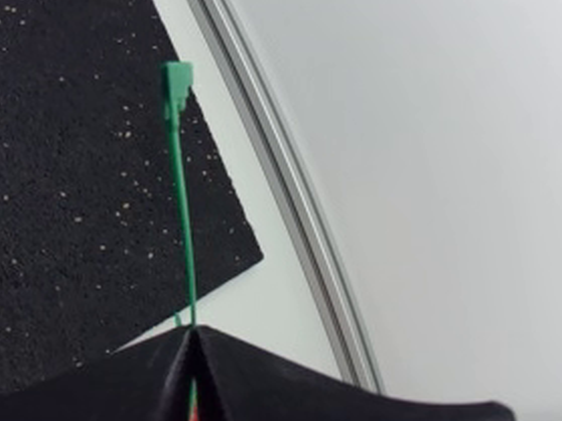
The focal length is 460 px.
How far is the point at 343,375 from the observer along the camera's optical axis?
0.615m

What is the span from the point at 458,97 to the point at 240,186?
0.904 ft

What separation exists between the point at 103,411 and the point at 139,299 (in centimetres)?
34.8

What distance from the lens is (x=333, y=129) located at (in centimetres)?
57.5

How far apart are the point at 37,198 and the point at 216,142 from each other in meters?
0.246

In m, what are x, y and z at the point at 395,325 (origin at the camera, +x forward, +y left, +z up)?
(0.600, -0.160, -0.154)

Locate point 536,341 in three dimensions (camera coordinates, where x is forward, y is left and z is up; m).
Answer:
(0.496, -0.328, -0.159)

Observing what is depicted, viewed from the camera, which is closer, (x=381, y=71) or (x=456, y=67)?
(x=456, y=67)

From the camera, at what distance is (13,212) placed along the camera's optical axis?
302 millimetres

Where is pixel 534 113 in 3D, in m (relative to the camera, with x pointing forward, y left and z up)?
(0.440, -0.282, 0.103)

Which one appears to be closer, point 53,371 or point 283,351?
point 53,371

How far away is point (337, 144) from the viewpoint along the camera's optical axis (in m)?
0.578

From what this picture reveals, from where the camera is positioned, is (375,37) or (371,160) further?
(371,160)

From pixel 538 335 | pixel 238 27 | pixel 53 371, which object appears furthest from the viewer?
pixel 238 27

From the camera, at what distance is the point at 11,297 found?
0.284 m

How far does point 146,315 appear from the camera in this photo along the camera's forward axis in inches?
14.78

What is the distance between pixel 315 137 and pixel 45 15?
1.177 feet

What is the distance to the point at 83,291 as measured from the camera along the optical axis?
0.334 m

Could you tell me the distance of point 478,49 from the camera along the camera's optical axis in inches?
17.81

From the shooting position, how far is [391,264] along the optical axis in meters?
0.583

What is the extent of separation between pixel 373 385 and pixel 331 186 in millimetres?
284

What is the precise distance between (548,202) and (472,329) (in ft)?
0.619

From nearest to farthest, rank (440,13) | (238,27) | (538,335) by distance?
(440,13)
(538,335)
(238,27)
